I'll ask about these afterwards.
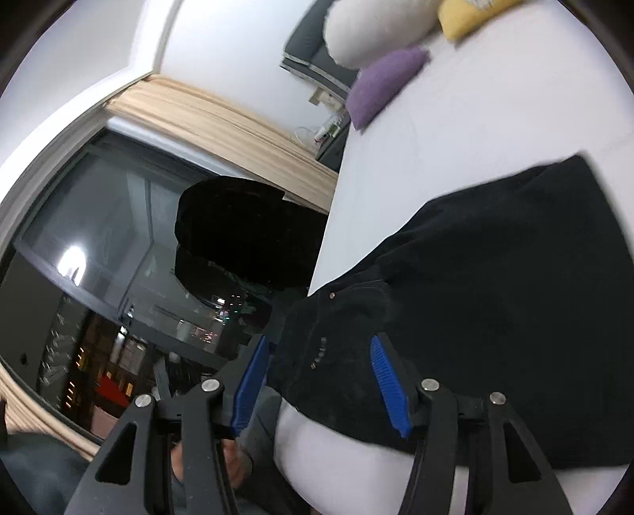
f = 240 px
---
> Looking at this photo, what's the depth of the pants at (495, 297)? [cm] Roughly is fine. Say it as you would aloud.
Sixteen centimetres.
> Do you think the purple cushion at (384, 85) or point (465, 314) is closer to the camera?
Point (465, 314).
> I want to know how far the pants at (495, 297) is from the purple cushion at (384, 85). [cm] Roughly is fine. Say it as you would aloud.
Eighty-three centimetres.
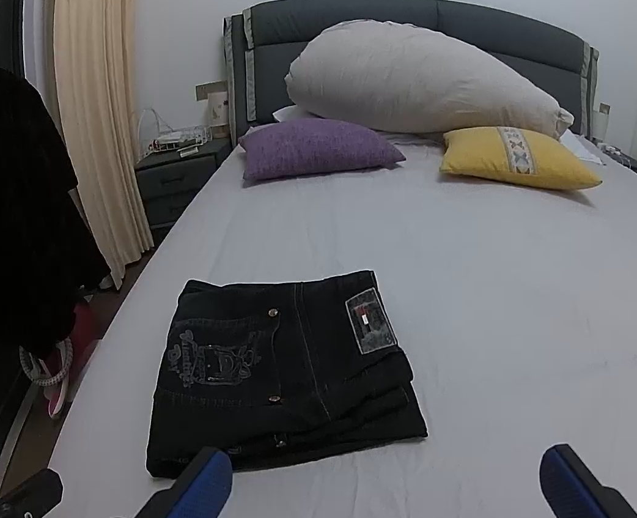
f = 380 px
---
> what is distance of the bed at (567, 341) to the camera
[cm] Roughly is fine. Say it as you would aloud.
Thirty-seven centimetres.
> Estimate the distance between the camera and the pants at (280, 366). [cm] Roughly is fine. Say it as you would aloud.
Thirty-five centimetres.
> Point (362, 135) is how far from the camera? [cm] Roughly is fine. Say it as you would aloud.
One hundred four centimetres.
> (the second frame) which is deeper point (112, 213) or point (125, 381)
Point (112, 213).
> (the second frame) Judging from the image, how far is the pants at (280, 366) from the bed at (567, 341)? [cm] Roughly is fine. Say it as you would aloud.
Thirty-three centimetres.
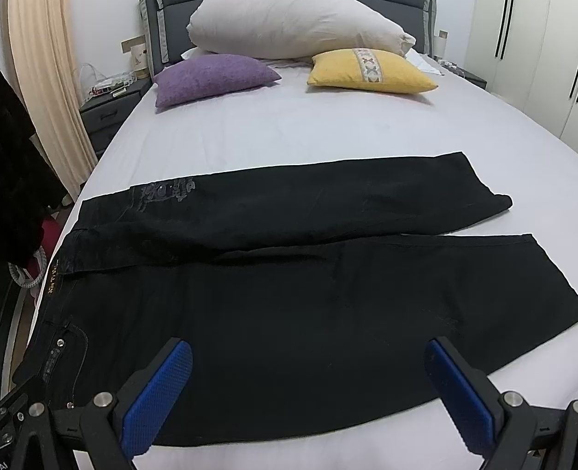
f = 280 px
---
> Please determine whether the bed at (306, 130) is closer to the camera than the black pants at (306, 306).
No.
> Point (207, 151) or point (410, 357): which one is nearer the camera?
Point (410, 357).
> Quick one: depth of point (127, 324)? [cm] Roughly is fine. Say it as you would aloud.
Twenty-six centimetres.
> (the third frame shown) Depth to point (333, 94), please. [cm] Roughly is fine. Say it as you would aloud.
Eighty-three centimetres.
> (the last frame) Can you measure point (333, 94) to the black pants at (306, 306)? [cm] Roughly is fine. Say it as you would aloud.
Seventy-seven centimetres.
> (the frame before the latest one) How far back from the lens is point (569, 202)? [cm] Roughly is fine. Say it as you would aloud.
Eighty-one centimetres.
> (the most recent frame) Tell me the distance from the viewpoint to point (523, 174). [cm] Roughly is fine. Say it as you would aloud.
Fifty-two centimetres.
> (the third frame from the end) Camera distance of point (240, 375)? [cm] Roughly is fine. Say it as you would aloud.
Nine centimetres.
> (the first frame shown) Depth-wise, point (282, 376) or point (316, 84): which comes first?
Point (282, 376).
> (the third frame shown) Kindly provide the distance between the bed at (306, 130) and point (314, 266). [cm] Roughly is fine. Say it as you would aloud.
Forty-one centimetres.
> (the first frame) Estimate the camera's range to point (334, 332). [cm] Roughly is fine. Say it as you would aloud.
Thirty-five centimetres.
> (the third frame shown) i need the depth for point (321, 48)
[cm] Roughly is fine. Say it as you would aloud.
One hundred fifteen centimetres.
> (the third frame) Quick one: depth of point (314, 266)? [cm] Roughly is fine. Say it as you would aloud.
Thirty-one centimetres.
